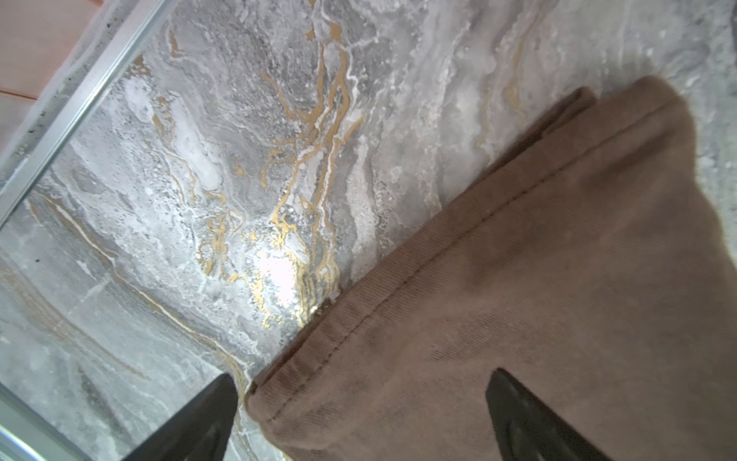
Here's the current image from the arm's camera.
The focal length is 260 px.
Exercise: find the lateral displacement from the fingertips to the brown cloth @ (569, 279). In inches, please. right by 4.0 inches
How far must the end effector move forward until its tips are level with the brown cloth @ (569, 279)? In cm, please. 3.9 centimeters
